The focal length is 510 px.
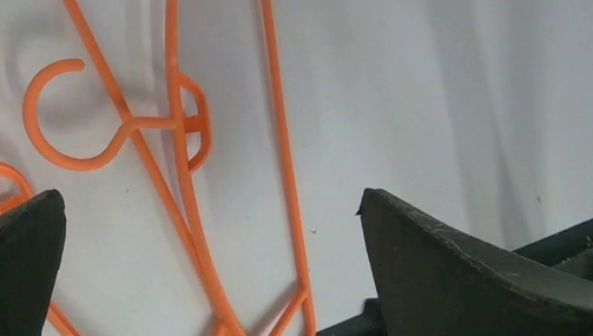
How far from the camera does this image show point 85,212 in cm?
27.7

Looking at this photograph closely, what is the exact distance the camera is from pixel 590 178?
63.1cm

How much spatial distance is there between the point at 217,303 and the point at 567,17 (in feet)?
1.808

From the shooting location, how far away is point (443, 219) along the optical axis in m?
0.469

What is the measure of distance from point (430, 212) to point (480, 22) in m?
0.206

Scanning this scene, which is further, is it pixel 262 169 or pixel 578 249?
pixel 578 249

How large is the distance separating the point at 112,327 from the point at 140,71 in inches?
6.06

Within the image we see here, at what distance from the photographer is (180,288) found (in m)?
0.310

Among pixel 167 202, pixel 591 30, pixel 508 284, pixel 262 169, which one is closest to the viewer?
pixel 508 284

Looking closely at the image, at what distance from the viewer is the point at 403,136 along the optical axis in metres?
0.445

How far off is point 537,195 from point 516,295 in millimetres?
524

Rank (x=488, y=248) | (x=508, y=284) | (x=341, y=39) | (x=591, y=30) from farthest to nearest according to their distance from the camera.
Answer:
(x=591, y=30), (x=341, y=39), (x=488, y=248), (x=508, y=284)

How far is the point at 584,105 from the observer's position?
639 mm

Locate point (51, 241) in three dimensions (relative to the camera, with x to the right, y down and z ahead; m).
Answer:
(-0.067, 0.020, 0.130)

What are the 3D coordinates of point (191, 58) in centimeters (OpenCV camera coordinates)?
(-7.0, -7.3, 32.7)

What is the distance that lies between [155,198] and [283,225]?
0.325ft

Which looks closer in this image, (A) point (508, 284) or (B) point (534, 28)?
(A) point (508, 284)

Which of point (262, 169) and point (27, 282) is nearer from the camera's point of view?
point (27, 282)

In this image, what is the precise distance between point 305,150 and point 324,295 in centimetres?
10.7

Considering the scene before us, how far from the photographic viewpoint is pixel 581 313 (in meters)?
0.068

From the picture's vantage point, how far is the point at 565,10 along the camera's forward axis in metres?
0.635

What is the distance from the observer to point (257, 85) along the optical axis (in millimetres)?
357

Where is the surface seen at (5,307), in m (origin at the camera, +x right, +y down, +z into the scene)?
(-0.062, 0.030, 0.101)
